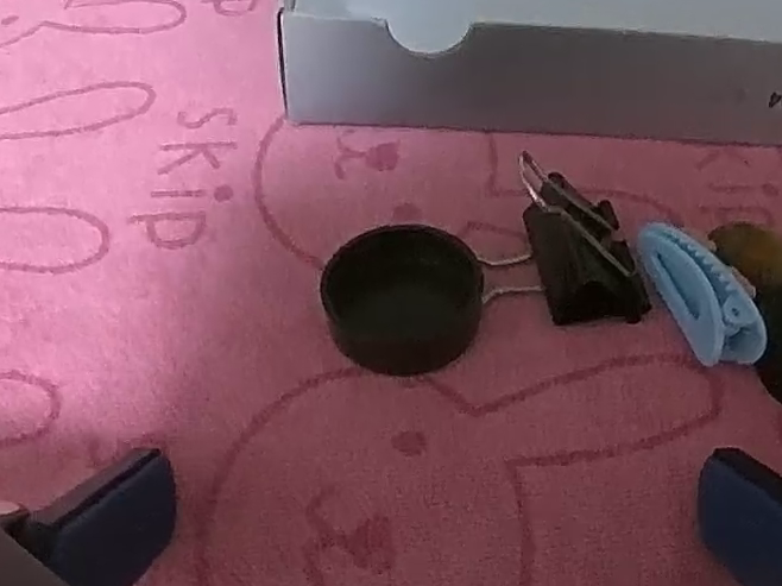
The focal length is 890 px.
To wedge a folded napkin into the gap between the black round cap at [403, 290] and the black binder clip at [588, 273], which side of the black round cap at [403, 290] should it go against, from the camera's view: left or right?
right
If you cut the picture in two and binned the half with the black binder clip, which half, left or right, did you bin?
right
